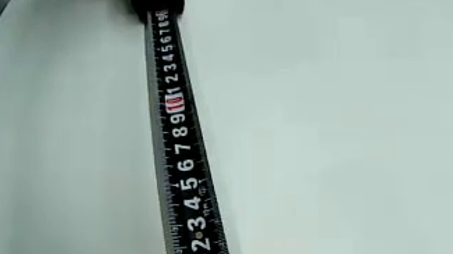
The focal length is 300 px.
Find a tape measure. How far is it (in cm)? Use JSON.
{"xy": [189, 208], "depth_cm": 13.3}
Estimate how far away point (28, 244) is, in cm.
13.1
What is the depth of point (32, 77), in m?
0.197
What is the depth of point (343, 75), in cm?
19.4
